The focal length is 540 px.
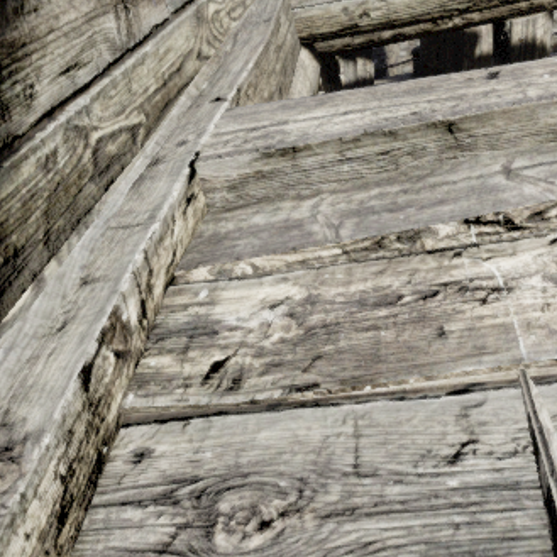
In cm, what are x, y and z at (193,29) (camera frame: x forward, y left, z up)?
(228, 31, 99)

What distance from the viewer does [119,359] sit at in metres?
1.20

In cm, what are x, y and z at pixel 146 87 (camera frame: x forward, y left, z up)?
(185, 40, 61)

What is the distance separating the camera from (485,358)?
0.99 metres

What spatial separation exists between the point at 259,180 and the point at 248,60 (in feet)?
2.90

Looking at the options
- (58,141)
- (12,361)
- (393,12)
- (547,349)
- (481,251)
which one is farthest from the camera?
(393,12)

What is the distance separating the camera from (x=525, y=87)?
1486 mm

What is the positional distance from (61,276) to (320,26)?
9.44ft

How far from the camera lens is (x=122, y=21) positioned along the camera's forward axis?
1.78 meters

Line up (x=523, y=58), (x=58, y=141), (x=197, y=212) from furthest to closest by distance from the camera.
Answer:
(x=523, y=58) > (x=197, y=212) > (x=58, y=141)

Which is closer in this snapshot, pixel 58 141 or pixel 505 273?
pixel 505 273

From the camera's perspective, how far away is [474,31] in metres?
7.17

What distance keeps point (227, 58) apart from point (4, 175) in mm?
1430

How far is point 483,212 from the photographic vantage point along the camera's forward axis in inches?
49.2

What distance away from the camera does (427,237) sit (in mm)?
1306

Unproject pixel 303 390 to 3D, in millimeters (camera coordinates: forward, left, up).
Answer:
(1082, -57, -224)

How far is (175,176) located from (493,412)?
1080mm

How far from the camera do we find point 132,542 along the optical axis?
0.97 m

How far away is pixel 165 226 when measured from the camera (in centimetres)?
147

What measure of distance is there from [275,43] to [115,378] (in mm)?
2077

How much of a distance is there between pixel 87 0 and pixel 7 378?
1.08 m

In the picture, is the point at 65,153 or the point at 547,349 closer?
the point at 547,349
